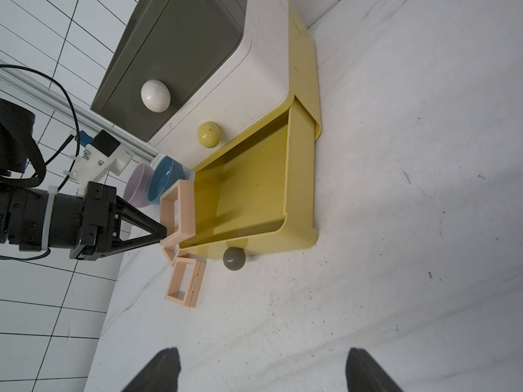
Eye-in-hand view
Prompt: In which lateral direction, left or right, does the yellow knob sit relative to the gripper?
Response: left

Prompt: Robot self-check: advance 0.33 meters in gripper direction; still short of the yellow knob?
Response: no

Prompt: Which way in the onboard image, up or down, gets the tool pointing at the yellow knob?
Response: up

